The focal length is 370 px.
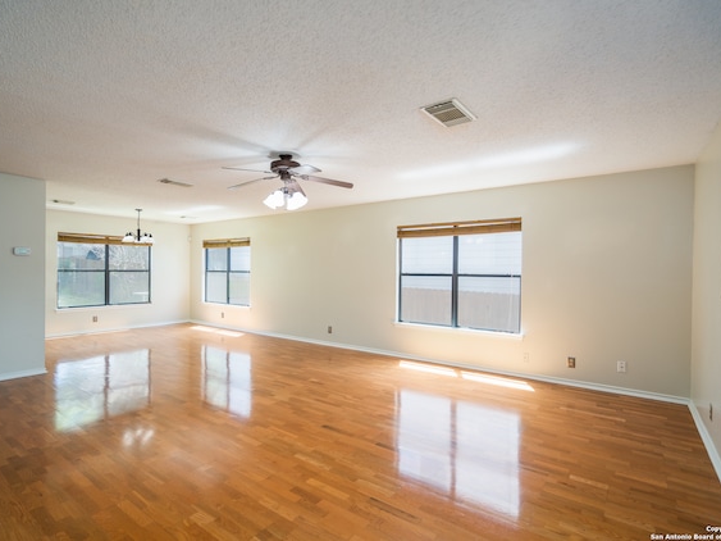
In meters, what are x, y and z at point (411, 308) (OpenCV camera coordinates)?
(0.79, 0.59, 5.80)

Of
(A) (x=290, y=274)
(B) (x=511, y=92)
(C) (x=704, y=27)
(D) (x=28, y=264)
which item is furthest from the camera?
(A) (x=290, y=274)

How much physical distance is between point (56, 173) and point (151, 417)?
3.08 metres

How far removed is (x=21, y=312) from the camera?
14.6 ft

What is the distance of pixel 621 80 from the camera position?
2.18 meters

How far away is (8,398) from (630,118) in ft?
20.2

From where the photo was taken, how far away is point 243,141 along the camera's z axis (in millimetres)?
3159

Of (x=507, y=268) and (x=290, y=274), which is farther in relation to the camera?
(x=290, y=274)

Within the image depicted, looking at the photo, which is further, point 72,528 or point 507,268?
point 507,268

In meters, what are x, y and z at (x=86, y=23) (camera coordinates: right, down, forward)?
(-1.24, -1.12, 1.65)

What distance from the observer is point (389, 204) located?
5.90 metres

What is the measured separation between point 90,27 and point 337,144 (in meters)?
1.88

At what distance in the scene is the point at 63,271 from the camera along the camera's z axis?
707cm

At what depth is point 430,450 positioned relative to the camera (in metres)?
2.83

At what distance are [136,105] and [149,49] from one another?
767 millimetres

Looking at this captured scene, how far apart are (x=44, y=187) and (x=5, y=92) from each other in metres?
2.93

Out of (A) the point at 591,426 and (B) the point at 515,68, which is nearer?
(B) the point at 515,68

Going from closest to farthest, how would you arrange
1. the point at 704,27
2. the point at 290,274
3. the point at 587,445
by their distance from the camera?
the point at 704,27 → the point at 587,445 → the point at 290,274

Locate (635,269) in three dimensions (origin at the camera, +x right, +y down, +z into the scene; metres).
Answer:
(2.99, -0.01, 4.15)

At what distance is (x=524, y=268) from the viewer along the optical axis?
15.8ft

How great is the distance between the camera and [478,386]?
4.38m

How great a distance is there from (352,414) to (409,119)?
2595 millimetres

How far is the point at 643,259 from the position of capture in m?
4.11
